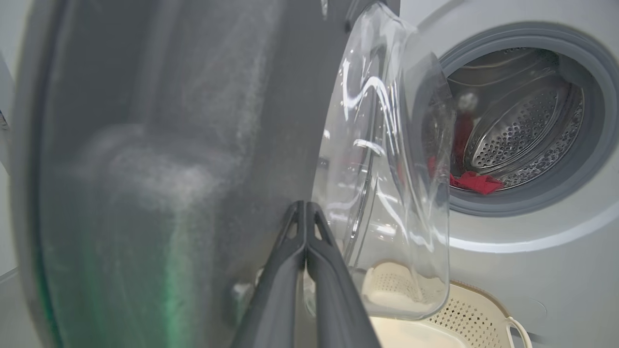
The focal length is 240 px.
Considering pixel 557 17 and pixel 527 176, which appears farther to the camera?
pixel 527 176

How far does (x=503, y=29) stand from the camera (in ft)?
1.02

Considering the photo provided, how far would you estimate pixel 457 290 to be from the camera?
1.530 ft

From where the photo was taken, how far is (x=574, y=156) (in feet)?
1.16

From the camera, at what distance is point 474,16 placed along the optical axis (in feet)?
1.03

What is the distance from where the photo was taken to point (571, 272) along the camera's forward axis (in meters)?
0.39

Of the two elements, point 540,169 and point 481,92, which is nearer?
point 540,169

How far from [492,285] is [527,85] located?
46.5cm

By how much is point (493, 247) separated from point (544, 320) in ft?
0.65

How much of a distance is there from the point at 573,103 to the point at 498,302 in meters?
0.46

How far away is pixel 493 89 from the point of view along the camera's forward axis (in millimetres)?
582

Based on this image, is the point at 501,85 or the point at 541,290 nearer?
the point at 541,290

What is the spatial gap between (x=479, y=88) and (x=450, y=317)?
55.1 centimetres

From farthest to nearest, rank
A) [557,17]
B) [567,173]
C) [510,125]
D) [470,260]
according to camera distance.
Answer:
[510,125] > [470,260] > [567,173] > [557,17]

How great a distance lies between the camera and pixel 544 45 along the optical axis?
11.81 inches

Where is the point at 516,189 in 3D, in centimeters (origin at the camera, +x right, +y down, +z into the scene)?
(37.4, 3.7, 41.7)

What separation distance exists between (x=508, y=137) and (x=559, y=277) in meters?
0.35

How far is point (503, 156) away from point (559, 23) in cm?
42.7

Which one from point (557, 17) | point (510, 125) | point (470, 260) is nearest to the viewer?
point (557, 17)

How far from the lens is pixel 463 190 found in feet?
1.52

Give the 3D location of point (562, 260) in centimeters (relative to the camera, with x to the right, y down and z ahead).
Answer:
(43.7, 15.8, 38.6)

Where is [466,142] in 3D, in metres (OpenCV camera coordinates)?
(0.450, -0.075, 0.671)

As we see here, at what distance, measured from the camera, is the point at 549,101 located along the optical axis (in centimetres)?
53.3
